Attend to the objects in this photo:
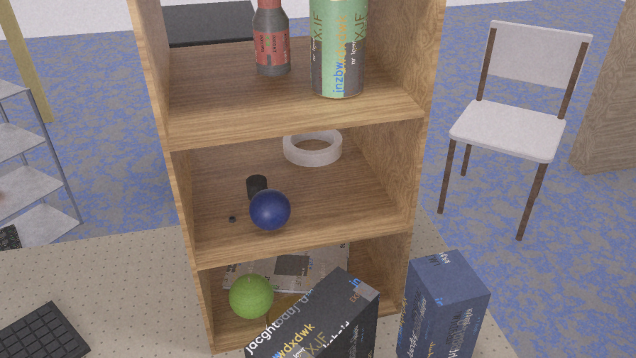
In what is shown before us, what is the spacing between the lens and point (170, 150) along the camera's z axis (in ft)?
1.576

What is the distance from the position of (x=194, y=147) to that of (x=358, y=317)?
0.255m

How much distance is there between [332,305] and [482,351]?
0.309 m

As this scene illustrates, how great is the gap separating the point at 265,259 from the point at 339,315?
342mm

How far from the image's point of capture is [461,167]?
8.711ft

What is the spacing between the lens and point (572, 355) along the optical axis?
167.3cm

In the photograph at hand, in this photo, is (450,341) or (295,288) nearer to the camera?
(450,341)

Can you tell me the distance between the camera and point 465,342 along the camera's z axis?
0.577 m

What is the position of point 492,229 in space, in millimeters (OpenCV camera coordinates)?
(838, 243, 2222)

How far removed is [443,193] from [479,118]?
0.387 m

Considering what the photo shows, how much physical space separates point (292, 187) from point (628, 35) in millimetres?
2197

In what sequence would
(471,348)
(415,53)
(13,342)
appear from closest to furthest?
(415,53)
(471,348)
(13,342)

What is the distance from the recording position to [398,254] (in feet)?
2.274

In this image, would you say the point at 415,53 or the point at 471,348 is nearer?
the point at 415,53

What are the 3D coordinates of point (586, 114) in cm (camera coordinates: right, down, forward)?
(144.3, -34.9, 249.1)

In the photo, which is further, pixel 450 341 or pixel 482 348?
pixel 482 348

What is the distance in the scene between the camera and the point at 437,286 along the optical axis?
54.0 centimetres

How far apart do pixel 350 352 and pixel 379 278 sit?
27.6cm

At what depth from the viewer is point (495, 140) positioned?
200.2cm

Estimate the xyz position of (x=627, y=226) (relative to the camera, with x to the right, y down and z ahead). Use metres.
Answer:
(1.489, 0.227, 2.234)

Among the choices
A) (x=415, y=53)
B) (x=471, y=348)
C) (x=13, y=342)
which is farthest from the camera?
(x=13, y=342)

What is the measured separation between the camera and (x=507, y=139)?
79.16 inches

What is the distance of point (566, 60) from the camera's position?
2.027 metres
